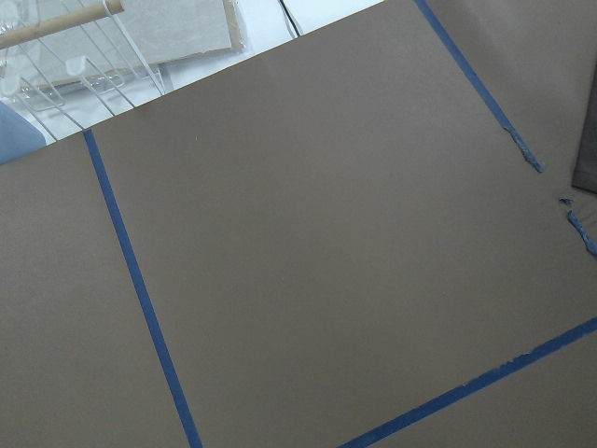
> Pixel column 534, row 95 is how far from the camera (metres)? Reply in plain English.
Looks like 0.453 m.
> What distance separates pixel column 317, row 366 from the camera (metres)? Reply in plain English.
Close to 0.391 m.
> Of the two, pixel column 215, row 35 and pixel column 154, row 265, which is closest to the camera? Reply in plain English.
Pixel column 154, row 265, it seems.
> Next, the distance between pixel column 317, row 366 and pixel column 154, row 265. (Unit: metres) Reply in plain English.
It comes to 0.185 m.
